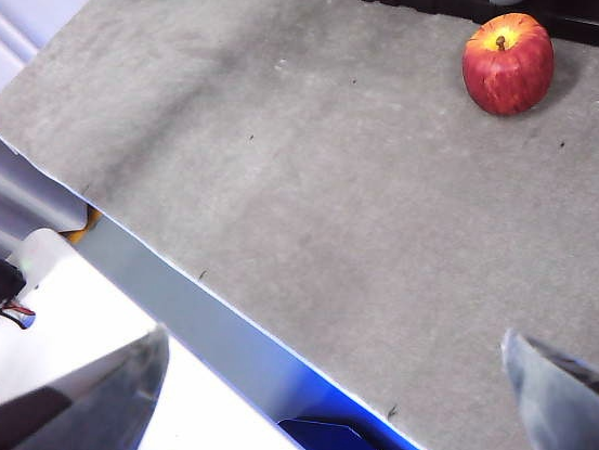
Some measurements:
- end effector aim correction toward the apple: right by 127 millimetres; up by 69 millimetres
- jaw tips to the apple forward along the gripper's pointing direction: 278 millimetres
